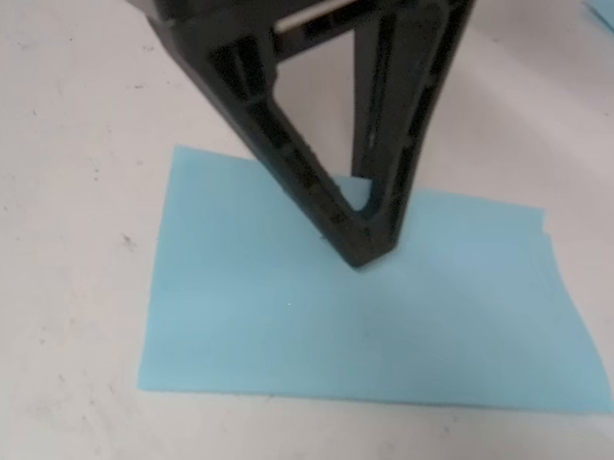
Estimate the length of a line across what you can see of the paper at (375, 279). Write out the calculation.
Physical span ≈ 12.1 cm
Opposite edges: (154, 268), (566, 290)
Span in the image = √((566 - 154)² + (290 - 268)²) = 413 px
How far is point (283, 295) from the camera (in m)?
0.143
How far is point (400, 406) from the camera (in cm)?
12.9
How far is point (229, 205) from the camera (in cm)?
15.7
